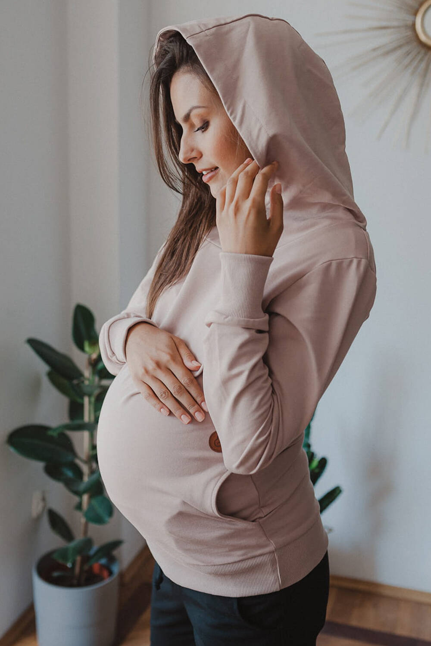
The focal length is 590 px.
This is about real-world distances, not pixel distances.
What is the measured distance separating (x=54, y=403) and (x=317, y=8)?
1552mm

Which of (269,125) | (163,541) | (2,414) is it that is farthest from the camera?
(2,414)

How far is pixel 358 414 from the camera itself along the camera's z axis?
6.82 ft

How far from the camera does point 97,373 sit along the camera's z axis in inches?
71.0

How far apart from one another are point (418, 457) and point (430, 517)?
22cm

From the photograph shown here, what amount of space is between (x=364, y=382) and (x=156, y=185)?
1.02 metres

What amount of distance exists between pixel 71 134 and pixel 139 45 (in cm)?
38

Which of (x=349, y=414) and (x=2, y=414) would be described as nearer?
(x=2, y=414)

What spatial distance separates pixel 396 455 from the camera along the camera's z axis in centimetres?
206

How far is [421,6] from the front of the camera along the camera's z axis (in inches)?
71.3

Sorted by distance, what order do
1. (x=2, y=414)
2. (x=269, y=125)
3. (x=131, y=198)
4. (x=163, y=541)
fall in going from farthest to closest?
(x=131, y=198)
(x=2, y=414)
(x=163, y=541)
(x=269, y=125)

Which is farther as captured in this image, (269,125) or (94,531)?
(94,531)

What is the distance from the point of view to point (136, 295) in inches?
44.3

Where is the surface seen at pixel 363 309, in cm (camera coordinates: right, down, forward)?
(20, -2, 79)

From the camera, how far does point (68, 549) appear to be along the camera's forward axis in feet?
5.52

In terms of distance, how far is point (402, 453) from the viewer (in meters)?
2.05

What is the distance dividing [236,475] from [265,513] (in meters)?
0.08

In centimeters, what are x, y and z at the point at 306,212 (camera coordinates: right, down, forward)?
(13, -16, 86)

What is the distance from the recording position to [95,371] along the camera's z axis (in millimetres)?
1799

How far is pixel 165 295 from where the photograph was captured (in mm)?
1028

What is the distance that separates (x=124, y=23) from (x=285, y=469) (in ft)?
5.13

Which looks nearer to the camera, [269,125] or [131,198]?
[269,125]

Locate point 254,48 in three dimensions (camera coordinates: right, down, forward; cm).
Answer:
(5, -36, 78)
